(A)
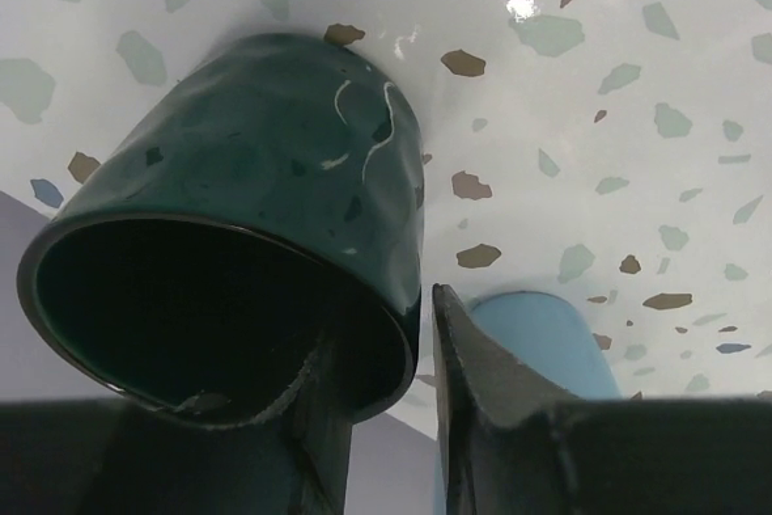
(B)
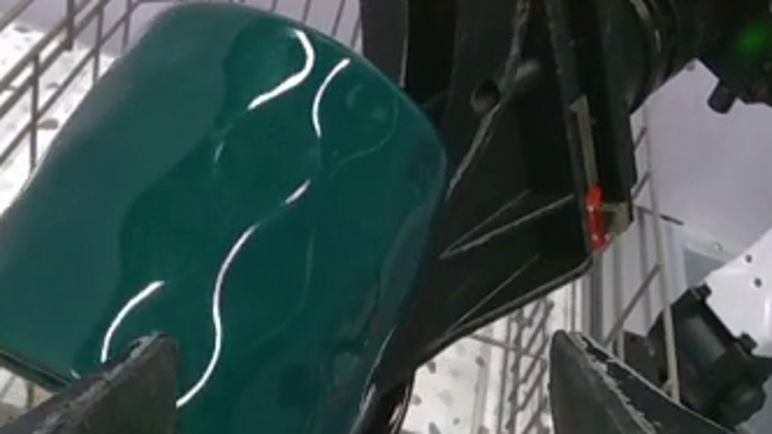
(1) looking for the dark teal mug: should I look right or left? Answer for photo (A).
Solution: left
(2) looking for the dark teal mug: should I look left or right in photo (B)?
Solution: left
